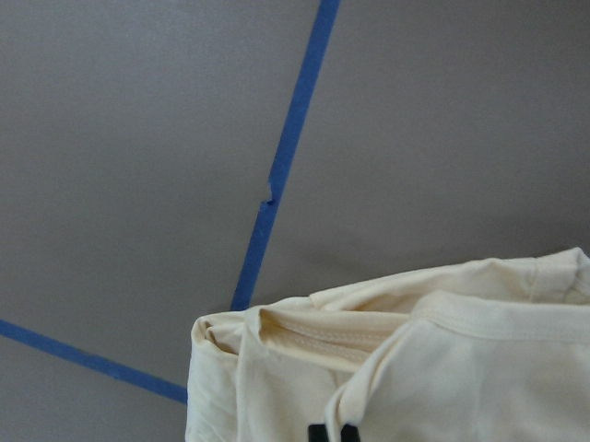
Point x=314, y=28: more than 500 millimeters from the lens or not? no
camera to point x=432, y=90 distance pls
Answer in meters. 0.214 meters
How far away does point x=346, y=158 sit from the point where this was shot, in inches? 8.7 inches
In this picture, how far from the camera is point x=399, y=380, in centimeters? 18.4 centimeters
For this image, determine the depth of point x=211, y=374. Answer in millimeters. 226 millimeters
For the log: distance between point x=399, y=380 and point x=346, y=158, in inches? 4.3 inches
